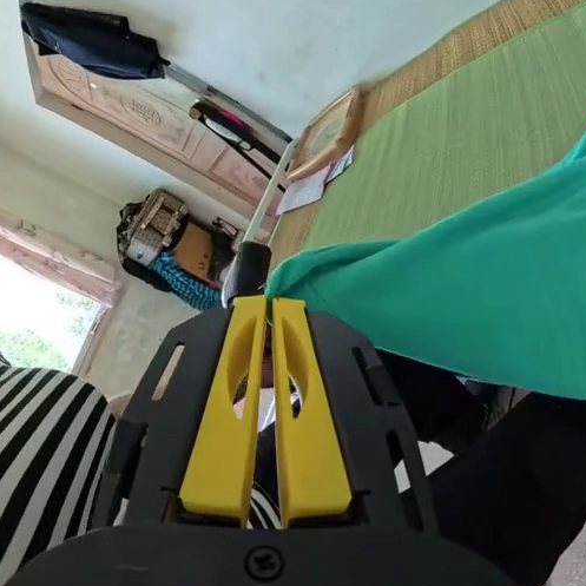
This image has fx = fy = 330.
I want the one farther from the camera, the point at [342, 417] or the point at [162, 203]. -> The point at [162, 203].
How far does the point at [162, 210] sit from the point at [73, 308]? (Unit: feet) -> 5.4ft.
At what distance from the camera does the point at [58, 315] appear? (Unit: feet) -> 10.3ft.
